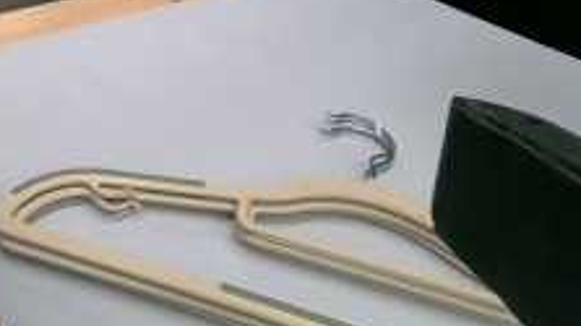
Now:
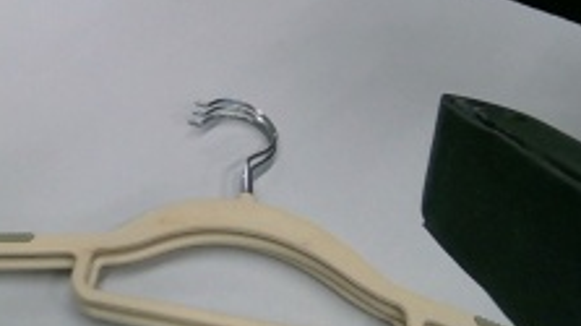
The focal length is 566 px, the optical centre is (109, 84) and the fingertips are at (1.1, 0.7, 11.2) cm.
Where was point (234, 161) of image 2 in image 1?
[358, 161]
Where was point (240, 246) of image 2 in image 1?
[366, 217]
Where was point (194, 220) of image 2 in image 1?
[330, 190]
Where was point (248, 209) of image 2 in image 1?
[374, 189]
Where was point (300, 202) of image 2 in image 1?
[416, 194]
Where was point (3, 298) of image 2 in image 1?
[182, 223]
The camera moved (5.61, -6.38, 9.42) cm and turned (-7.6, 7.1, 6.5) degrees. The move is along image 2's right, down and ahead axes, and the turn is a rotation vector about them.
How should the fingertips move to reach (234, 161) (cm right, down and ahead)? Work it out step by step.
Same point in image 1: (358, 161)
Lens distortion: small
Corrected for the turn = (358, 161) rotated by (7.6, -7.1, -6.5) degrees = (280, 60)
Disparity in y = 60 - 161 = -101 px
Pixels from centre = 60 - 84 = -24 px
Depth = (focal length * move down - pixels from centre * move ahead) / disparity = (566 * (-6.38) - (-24) * 9.42) / (-101) = (-3611.08 - (-226.08)) / (-101) = -3385 / (-101) = 33.5 cm
Right of the camera = (x - centre x) * depth / focal length = (234 - 109) * 33.5 / 566 = 7.4 cm
Down from the camera = (y - centre y) * depth / focal length = (161 - 84) * 33.5 / 566 = 4.6 cm
Offset = (right, down, depth) - fingertips = (7.4, 4.6, 33.5) - (1.1, 0.7, 11.2) = (6.3, 3.9, 22.3) cm
Would closing now pinch that exact spot? no
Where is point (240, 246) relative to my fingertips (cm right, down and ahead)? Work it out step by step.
Same point in image 1: (366, 217)
Lens distortion: small
Corrected for the turn = (366, 217) rotated by (7.6, -7.1, -6.5) degrees = (290, 112)
Disparity in y = 112 - 246 = -134 px
Pixels from centre = 112 - 84 = 28 px
Depth = (focal length * move down - pixels from centre * move ahead) / disparity = (566 * (-6.38) - 28 * 9.42) / (-134) = (-3611.08 - 263.76) / (-134) = -3874.84 / (-134) = 28.9 cm
Right of the camera = (x - centre x) * depth / focal length = (240 - 109) * 28.9 / 566 = 6.7 cm
Down from the camera = (y - centre y) * depth / focal length = (246 - 84) * 28.9 / 566 = 8.3 cm
Offset = (right, down, depth) - fingertips = (6.7, 8.3, 28.9) - (1.1, 0.7, 11.2) = (5.6, 7.6, 17.7) cm
Would closing now pinch that exact spot? no
